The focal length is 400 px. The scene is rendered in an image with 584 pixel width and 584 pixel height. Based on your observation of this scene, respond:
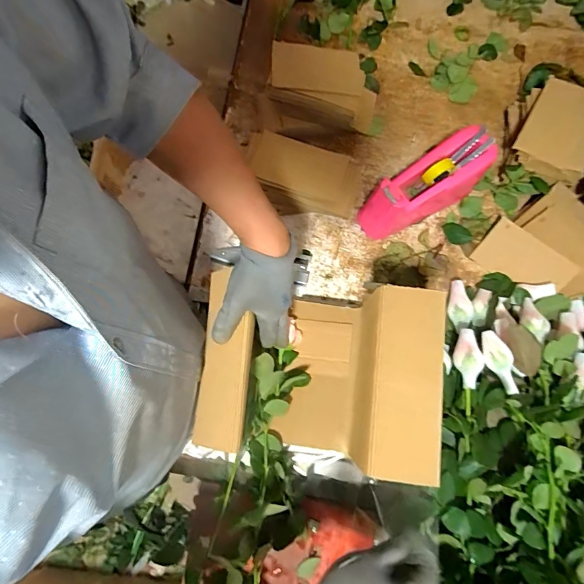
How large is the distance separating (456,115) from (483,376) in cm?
45.0

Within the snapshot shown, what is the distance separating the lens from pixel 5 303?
0.21m

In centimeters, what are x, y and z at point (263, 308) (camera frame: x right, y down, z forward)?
(-3.2, 1.8, 45.0)

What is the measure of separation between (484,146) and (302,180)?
0.876 ft

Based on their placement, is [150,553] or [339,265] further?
[150,553]

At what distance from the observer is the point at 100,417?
11.13 inches

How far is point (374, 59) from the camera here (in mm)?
716

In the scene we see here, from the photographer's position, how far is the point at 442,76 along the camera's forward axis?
72.0 cm

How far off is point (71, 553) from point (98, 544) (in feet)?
0.30

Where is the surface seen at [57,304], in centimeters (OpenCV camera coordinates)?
(-13.1, 0.7, 22.3)

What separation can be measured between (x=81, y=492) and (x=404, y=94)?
29.09 inches

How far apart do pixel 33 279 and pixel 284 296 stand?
0.28m

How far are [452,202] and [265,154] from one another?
1.045ft

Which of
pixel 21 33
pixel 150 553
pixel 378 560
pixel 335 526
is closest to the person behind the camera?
pixel 21 33

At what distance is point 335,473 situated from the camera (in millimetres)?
574

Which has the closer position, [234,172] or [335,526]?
[234,172]

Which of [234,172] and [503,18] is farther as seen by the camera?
[503,18]

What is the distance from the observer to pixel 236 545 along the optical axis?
51.8cm

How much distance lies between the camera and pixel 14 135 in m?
0.22

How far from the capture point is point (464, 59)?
2.389ft

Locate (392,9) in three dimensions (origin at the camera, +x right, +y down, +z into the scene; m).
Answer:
(0.180, -0.506, 0.727)

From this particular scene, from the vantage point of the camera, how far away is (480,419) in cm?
53.3

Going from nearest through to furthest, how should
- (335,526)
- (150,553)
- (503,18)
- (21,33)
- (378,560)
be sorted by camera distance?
(21,33)
(378,560)
(335,526)
(503,18)
(150,553)
